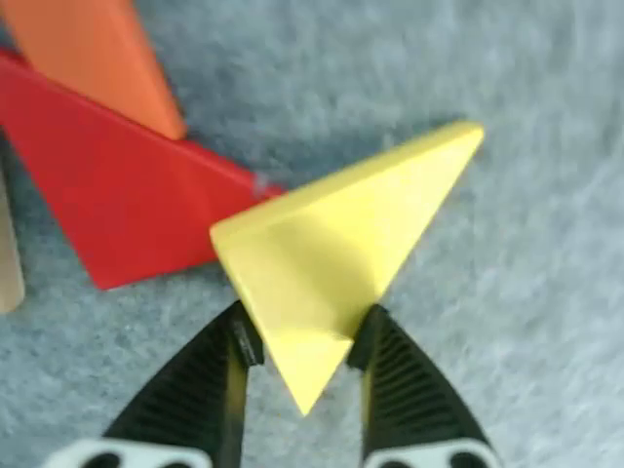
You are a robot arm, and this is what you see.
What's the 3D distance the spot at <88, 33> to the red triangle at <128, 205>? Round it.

Straight line: 0.04 m.

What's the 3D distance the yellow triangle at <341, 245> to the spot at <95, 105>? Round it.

Straight line: 0.07 m.

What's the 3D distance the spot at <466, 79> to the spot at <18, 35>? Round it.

Straight line: 0.10 m.

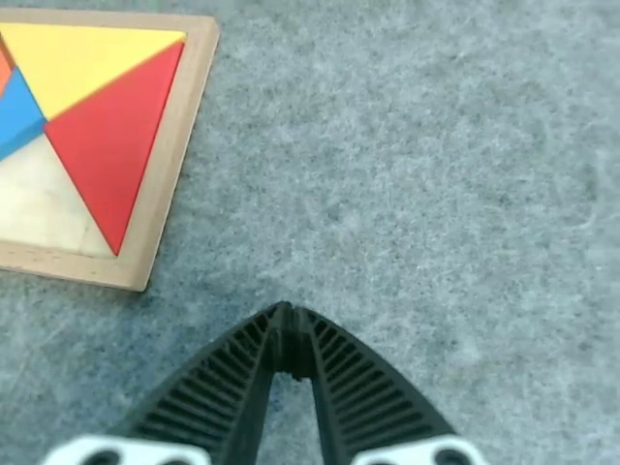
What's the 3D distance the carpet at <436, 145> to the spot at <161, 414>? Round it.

Straight line: 0.13 m.

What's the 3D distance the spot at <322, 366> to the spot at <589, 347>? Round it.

Straight line: 0.09 m.

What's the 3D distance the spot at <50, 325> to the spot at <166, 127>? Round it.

Straight line: 0.09 m.

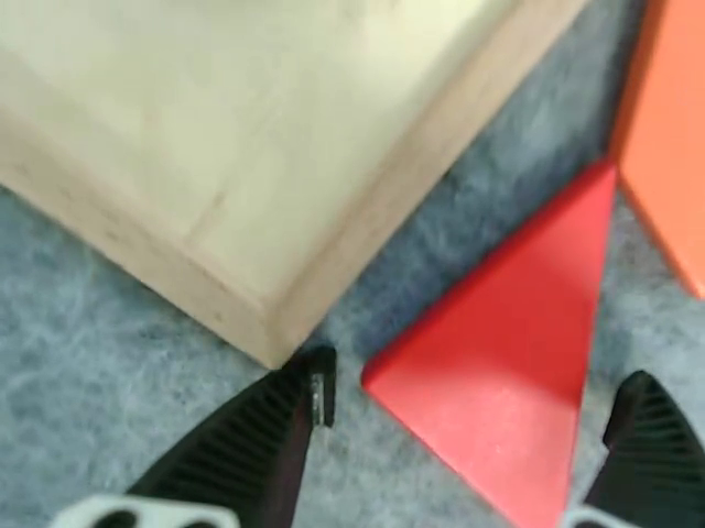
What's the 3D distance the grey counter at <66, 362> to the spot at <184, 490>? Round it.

Straight line: 0.06 m.

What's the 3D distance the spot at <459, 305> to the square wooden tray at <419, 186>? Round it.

Straight line: 0.03 m.

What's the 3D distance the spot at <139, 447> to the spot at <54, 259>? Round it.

Straight line: 0.05 m.

